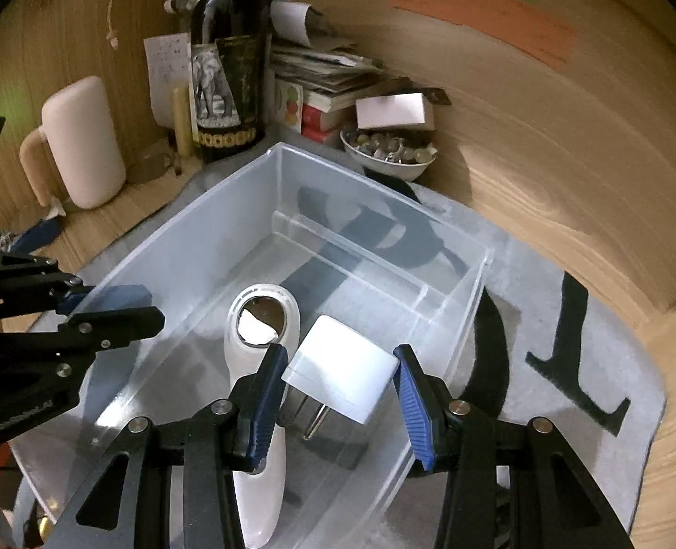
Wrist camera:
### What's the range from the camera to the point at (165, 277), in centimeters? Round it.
The point at (165, 277) sits about 15 centimeters away.

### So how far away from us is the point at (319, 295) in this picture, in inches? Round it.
Around 8 inches.

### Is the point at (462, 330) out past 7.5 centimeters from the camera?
yes

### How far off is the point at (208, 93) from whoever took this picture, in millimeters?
Around 202 millimeters.

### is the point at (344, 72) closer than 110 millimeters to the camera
no

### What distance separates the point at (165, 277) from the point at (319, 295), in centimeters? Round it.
Around 11 centimeters, point to point.

